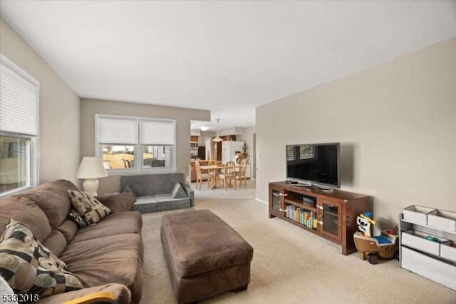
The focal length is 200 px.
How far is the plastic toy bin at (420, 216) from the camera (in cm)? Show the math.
Endpoints: (402, 218), (435, 209)
Actual span ≈ 36.0 cm
Span in the image = √((435 - 402)² + (218 - 209)²) = 34 px
Distance from the camera = focal length × actual span / span in the image = 200 × 36.0 / 34 = 211.8 cm
